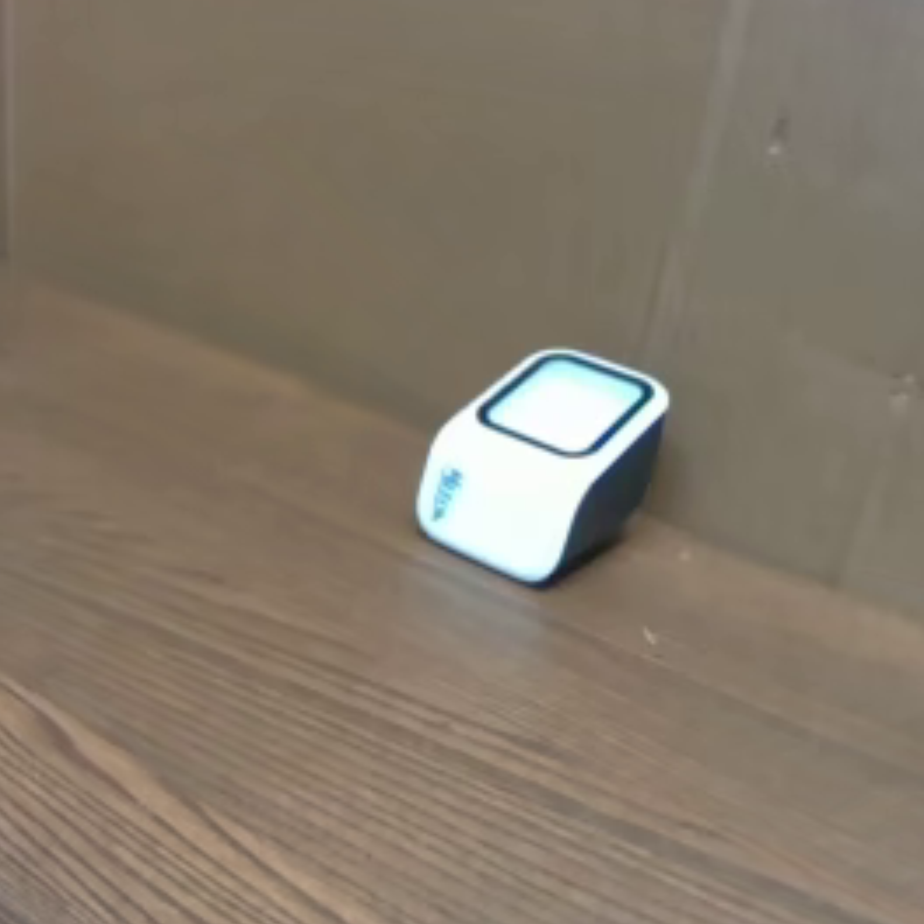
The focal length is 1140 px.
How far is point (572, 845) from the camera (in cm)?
39.8
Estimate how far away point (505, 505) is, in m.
0.57
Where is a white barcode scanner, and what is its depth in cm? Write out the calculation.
Location: (540, 456)
Endpoints: (450, 421), (640, 502)
Size in the image = √((640 − 450)² + (502 − 421)²) = 207 px
Actual size ≈ 11.2 cm
Depth = focal length × actual size / size in the image = 1140 × 11.2 / 207 = 61.7 cm
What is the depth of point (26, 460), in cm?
61.1
